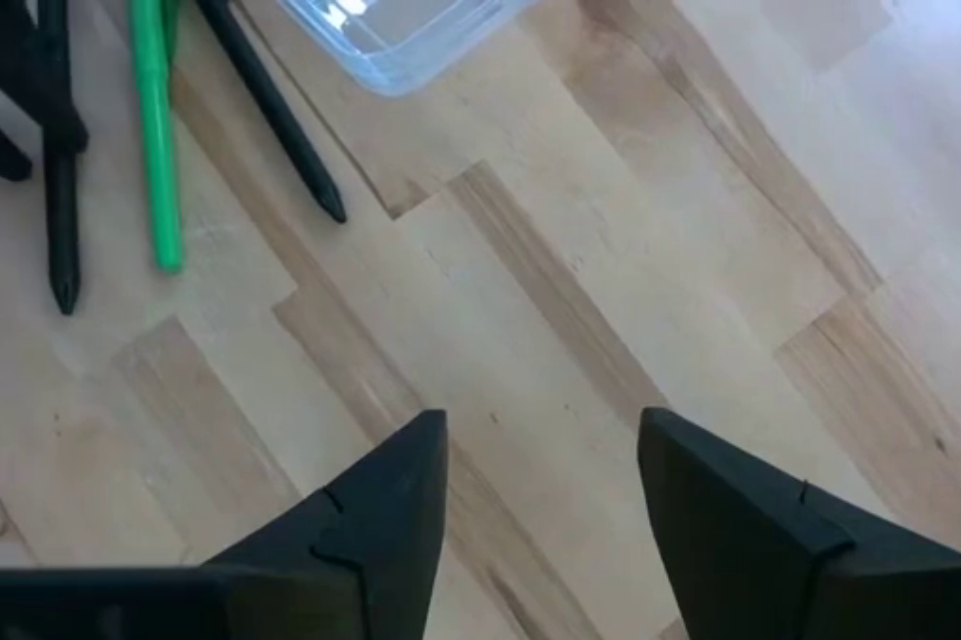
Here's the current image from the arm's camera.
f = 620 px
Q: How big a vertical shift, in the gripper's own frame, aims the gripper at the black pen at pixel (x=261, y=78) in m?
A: 0.067 m up in the tool frame.
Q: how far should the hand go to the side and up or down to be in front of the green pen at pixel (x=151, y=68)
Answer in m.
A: Correction is 0.143 m to the left and 0.070 m up.
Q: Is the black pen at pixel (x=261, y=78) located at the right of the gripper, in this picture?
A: No
